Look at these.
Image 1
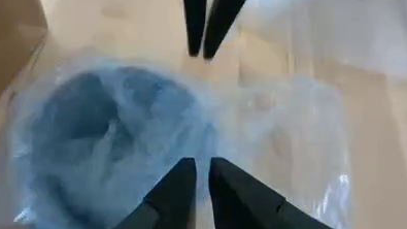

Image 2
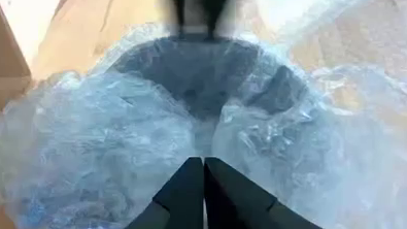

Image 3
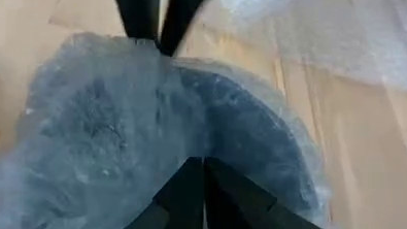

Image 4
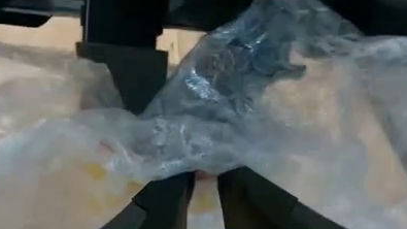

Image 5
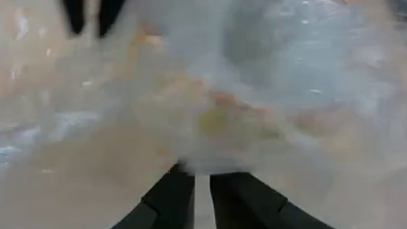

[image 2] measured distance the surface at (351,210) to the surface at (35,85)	23.4 centimeters
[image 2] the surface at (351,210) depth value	21.2 centimeters
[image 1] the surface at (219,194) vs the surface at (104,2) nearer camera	the surface at (219,194)
